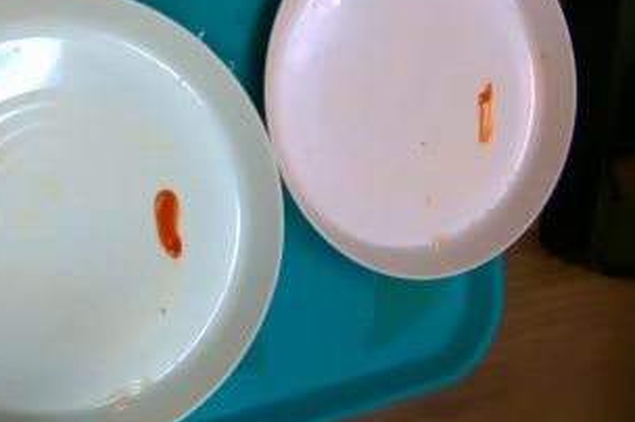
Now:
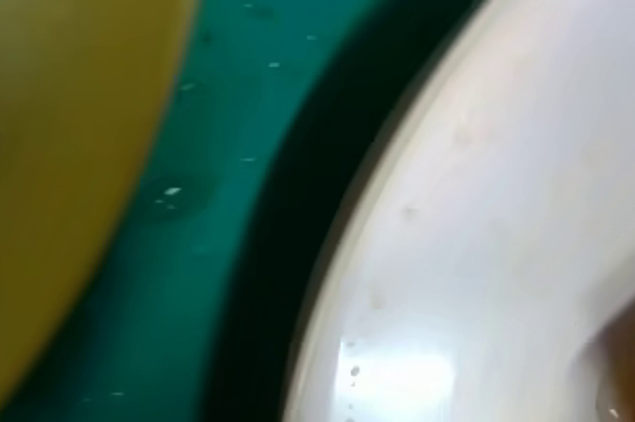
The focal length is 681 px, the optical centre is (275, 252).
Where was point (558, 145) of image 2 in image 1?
out of view
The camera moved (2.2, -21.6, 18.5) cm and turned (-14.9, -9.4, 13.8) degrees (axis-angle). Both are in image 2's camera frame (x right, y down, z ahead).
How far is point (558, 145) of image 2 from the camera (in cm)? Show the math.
In image 1: out of view, so can't triangulate
Depth: about 10.1 cm
